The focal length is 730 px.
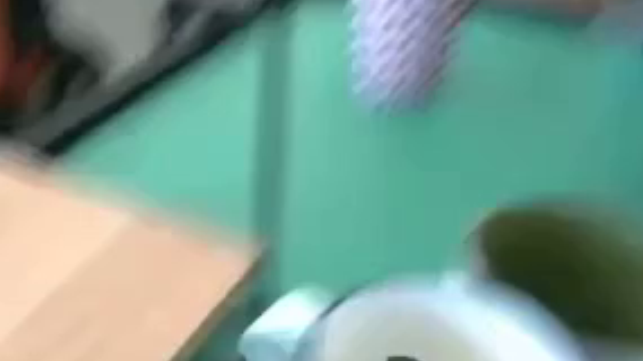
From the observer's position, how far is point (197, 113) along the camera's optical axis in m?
0.546

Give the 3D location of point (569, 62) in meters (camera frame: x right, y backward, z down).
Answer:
(0.204, -0.644, -0.096)

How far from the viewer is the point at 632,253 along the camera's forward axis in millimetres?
323

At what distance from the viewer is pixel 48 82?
1.930 meters

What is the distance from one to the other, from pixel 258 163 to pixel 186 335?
20.9 centimetres

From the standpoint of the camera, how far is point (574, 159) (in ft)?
1.716

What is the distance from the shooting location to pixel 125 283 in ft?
1.071

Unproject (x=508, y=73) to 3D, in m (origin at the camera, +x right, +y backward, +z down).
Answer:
(0.150, -0.624, -0.085)

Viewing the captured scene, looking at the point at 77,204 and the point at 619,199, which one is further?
the point at 619,199

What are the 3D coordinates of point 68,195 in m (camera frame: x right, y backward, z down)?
(-0.134, -0.377, 0.008)

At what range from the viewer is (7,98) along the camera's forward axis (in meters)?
1.957

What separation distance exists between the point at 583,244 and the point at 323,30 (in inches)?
15.72

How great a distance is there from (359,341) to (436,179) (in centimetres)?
25.7

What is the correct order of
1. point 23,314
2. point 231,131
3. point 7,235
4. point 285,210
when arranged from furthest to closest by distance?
point 231,131 > point 285,210 > point 7,235 > point 23,314

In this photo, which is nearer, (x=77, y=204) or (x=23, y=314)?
(x=23, y=314)

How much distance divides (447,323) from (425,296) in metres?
0.013

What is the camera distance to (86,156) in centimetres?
49.3

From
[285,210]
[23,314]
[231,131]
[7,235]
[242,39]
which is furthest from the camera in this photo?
[242,39]

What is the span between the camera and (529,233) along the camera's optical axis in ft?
1.079

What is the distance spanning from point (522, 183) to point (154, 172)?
24.3 centimetres

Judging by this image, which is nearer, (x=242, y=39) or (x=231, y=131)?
(x=231, y=131)

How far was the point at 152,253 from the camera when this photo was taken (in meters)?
0.344

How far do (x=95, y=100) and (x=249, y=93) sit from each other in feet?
0.387
